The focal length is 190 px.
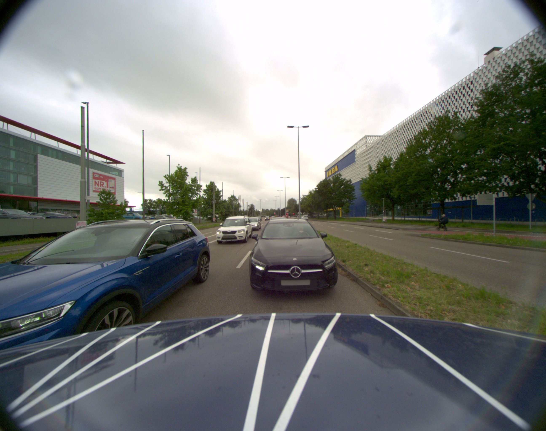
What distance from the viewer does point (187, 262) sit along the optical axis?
3.87 m

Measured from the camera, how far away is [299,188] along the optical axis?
75.0 feet

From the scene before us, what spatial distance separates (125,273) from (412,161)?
118ft

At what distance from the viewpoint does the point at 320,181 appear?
73367mm

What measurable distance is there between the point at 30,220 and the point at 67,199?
70.3 metres

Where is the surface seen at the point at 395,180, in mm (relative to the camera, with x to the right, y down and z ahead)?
(19954, -6192, 31557)

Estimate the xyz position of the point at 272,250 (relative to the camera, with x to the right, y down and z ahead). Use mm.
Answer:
(-33, 710, 4138)

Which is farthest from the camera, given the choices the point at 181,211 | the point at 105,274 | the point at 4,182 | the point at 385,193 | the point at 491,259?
the point at 4,182

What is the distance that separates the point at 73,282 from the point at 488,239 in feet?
59.8

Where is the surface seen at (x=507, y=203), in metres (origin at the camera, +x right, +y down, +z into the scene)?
(38.59, -2.26, 31.63)

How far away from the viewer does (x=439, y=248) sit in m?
9.49

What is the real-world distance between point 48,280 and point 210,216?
166 feet

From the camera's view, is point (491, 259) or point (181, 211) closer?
point (491, 259)

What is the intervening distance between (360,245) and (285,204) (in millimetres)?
42697

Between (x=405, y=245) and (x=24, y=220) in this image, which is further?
(x=24, y=220)

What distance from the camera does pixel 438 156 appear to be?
2572 cm

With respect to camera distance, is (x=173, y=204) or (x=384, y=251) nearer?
(x=384, y=251)

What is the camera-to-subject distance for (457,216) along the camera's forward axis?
39756 mm

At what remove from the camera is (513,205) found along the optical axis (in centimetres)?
3086

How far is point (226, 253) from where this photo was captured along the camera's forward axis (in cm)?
886

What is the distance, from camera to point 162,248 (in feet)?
11.5

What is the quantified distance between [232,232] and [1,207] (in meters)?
79.5

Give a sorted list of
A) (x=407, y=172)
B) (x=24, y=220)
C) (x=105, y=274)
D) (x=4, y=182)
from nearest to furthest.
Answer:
(x=105, y=274)
(x=24, y=220)
(x=407, y=172)
(x=4, y=182)
